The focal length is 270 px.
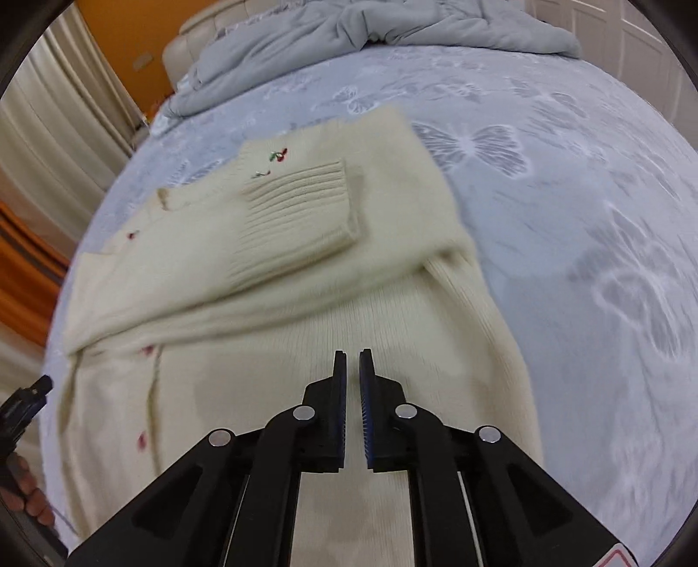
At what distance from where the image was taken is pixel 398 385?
9.9 centimetres

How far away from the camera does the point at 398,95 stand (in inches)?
11.72

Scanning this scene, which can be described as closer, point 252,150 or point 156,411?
point 156,411

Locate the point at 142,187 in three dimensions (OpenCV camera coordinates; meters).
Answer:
(-0.431, -0.221, 0.406)

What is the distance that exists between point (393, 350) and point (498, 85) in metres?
0.435

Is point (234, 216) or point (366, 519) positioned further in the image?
point (234, 216)

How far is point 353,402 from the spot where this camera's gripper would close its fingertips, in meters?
0.019

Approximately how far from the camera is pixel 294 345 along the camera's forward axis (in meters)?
0.154

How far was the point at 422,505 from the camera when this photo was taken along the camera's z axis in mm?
44

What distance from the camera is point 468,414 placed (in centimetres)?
11.1

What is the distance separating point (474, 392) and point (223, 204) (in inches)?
9.27

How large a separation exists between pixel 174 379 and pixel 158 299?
0.066 metres

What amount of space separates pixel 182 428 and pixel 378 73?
566 mm

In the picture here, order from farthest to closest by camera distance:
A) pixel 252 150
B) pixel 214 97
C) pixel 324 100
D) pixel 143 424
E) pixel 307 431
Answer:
pixel 214 97
pixel 324 100
pixel 252 150
pixel 143 424
pixel 307 431

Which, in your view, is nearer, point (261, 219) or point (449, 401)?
point (449, 401)

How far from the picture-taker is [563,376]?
0.366 ft

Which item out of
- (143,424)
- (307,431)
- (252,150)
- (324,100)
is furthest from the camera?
(324,100)

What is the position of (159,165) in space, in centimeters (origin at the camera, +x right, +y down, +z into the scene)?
(-41.4, -27.8, 43.2)

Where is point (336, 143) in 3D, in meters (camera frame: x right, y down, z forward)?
(-0.013, -0.138, 0.222)

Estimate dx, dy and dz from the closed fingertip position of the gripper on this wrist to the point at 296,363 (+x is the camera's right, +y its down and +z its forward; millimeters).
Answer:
(-31, 3, 19)

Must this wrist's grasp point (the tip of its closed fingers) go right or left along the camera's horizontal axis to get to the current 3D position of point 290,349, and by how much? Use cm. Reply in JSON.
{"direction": "left", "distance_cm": 3.6}

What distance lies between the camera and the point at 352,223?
0.531 feet

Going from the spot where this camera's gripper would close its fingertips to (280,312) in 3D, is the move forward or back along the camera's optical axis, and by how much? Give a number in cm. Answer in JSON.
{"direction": "forward", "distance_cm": 3.4}

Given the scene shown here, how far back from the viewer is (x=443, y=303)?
141mm

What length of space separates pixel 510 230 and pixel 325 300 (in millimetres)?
135

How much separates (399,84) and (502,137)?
8.28 inches

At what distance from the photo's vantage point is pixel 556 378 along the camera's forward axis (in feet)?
0.369
